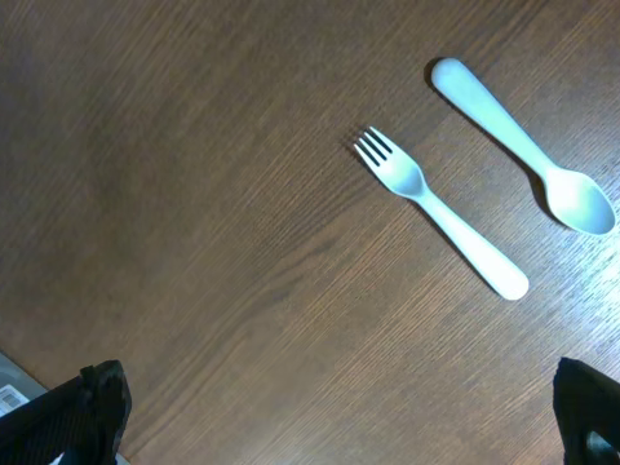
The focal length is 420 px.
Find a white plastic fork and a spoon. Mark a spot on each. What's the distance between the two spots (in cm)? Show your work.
White plastic fork: at (390, 163), depth ≈ 29.1 cm
Spoon: at (576, 199), depth ≈ 28.3 cm
Difference in the image plane ≈ 12.8 cm
Depth difference = 29.1 - 28.3 = 0.8 cm
Distance = √(difference in the image plane² + depth difference²) = √(12.8² + 0.8²) = 12.8 cm
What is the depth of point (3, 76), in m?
0.31
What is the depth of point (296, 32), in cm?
28.9
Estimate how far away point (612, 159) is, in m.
0.28
